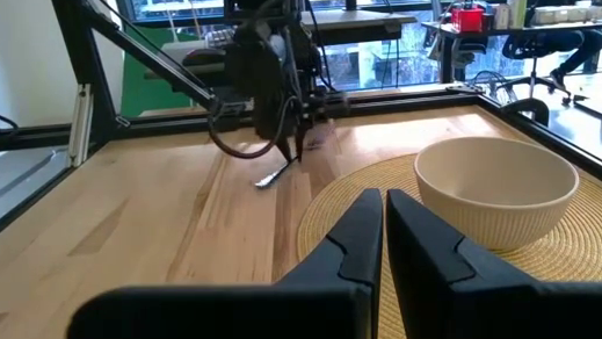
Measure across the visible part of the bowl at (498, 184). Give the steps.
Actual span ~ 14.5 cm
Opposite edges: (426, 148), (558, 221)
Span in pixels = sqrt((558 - 426)**2 + (221 - 148)**2) = 151 px
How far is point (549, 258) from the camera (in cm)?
34.1
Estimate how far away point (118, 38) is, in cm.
64.1
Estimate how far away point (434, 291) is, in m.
0.064
